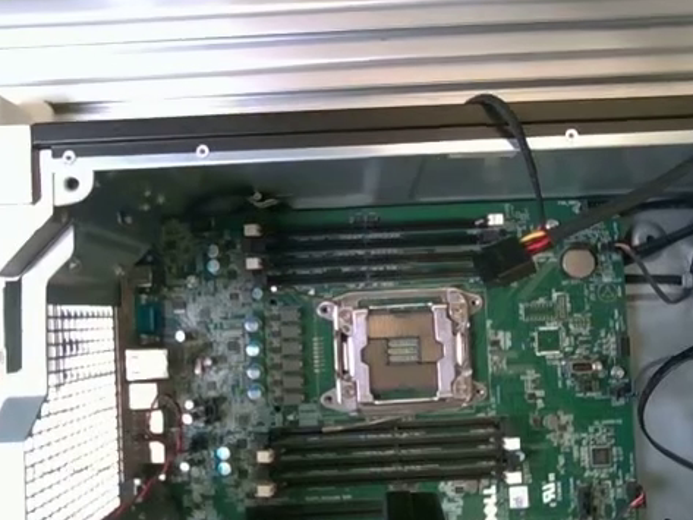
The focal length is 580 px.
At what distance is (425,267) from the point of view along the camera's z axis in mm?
362

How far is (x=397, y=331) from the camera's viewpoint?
0.36 meters

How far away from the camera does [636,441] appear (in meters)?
0.35

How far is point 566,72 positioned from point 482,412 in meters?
0.24

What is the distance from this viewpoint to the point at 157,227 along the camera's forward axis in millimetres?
337

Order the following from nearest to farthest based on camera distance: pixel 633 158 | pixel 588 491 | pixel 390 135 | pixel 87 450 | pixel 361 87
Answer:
1. pixel 390 135
2. pixel 633 158
3. pixel 87 450
4. pixel 588 491
5. pixel 361 87

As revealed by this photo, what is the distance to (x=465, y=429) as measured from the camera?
351 mm

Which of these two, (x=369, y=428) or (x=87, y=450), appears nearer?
(x=87, y=450)

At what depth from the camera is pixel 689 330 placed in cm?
36.7

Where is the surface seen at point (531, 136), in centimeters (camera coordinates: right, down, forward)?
(7.0, -4.6, 21.7)

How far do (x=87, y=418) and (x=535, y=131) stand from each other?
25.1 cm

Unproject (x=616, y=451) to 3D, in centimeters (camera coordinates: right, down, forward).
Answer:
(16.9, 12.0, 34.8)

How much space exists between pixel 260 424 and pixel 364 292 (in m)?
0.10

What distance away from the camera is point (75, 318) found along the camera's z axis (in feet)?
0.94

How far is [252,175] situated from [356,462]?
0.19 meters

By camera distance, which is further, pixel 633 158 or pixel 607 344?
pixel 607 344

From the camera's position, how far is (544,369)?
0.35 metres

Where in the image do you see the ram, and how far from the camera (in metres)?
(391, 473), 0.351 metres
